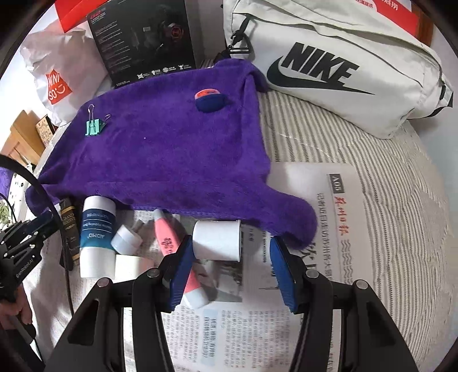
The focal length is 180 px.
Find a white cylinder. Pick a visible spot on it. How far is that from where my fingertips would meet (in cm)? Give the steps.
Where the fingertips would meet: at (234, 242), depth ~ 12.9 cm
White cylinder: at (217, 240), depth ~ 10.6 cm
Ahead = object depth - fingertip depth = 10.6 - 12.9 = -2.3 cm
Right of the fingertips ~ -1.1 cm
Down from the fingertips ~ -0.8 cm
Total distance = sqrt(ahead**2 + right**2 + down**2) = sqrt((-2.3)**2 + (-1.1)**2 + (-0.8)**2) = 2.7 cm
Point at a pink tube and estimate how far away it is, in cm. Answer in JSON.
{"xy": [194, 297], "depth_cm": 10.6}
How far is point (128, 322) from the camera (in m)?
0.101
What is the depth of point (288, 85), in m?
0.197
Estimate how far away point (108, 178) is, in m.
0.166
